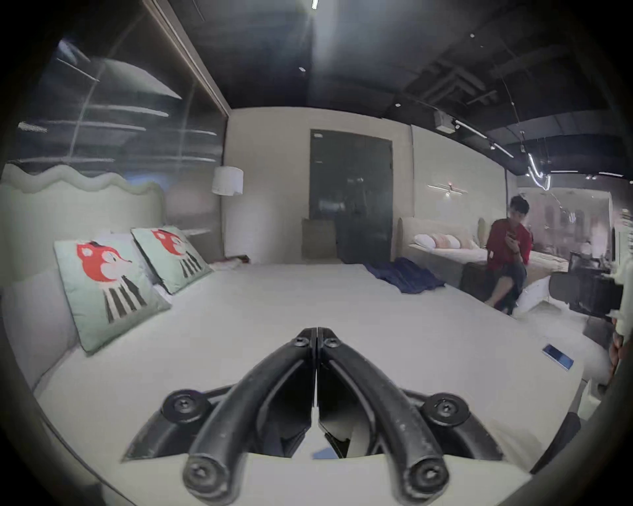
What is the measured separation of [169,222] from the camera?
1.362 metres

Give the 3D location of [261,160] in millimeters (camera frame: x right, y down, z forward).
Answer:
(-850, -1436, 2609)

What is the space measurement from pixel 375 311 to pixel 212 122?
2.960m

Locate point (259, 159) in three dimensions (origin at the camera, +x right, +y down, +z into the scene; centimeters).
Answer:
(-89.3, -146.5, 259.9)

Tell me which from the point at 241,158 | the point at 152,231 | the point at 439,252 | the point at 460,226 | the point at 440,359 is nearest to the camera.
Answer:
the point at 440,359

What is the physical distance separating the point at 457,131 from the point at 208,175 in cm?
504.5

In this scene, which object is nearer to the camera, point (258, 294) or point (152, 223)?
point (258, 294)

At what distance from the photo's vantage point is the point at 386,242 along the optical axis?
313.7cm

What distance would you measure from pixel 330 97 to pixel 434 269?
2.953 m

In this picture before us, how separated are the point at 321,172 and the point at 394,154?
1381mm

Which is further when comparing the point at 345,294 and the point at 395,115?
the point at 395,115

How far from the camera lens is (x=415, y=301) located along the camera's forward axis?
0.719 meters

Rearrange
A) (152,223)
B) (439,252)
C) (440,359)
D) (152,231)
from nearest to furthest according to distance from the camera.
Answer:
(440,359) → (152,231) → (152,223) → (439,252)

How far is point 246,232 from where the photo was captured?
2.733 m

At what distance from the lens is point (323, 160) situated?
8.987ft

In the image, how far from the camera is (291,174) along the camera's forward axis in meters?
2.712

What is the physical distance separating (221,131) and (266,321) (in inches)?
120.32

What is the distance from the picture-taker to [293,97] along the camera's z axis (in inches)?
96.43

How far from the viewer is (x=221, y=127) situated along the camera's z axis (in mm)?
2255

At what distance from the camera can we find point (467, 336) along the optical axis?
17.19 inches

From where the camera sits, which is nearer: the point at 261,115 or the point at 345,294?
the point at 345,294

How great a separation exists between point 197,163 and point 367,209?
2.577 meters

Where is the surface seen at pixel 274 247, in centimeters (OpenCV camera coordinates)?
(-65.3, -9.1, 284.7)
